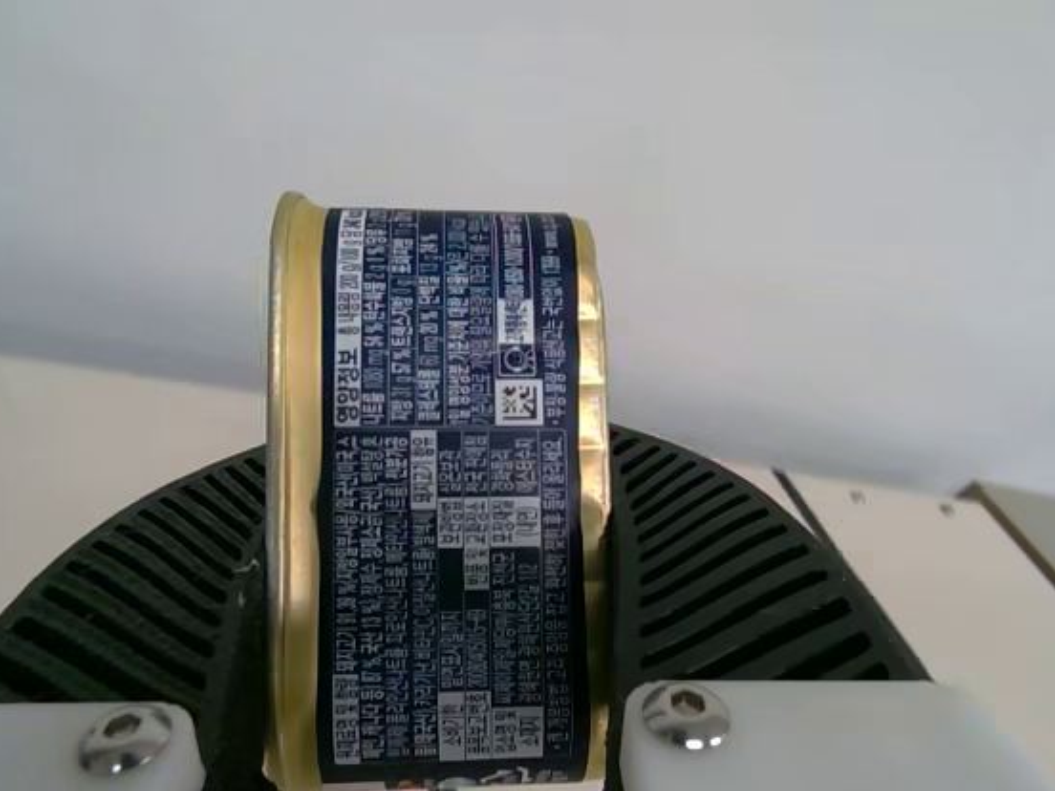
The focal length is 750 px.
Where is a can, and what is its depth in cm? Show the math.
Pixel: (440, 415)
Endpoints: (435, 783), (440, 212)
Apparent span = √((440 − 435)² + (783 − 212)²) = 571 px
Physical span ≈ 8.0 cm
Depth = focal length × physical span / apparent span = 750 × 8.0 / 571 = 10.5 cm
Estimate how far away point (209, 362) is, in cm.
43.8
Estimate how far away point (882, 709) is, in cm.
6.8
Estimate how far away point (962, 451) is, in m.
0.652
